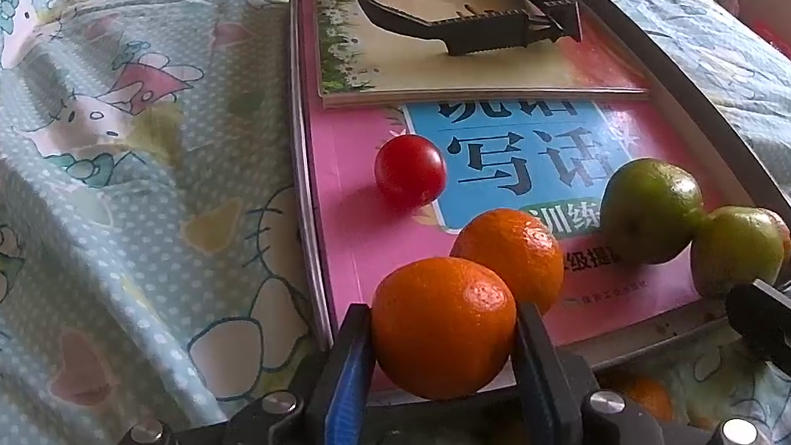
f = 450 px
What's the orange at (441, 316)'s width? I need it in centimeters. 3.5cm
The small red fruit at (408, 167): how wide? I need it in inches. 1.1in
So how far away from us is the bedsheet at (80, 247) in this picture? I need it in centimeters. 11.3cm
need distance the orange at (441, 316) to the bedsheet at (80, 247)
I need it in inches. 4.8in
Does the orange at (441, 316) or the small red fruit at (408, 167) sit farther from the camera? the small red fruit
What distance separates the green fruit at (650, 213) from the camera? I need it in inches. 6.3in
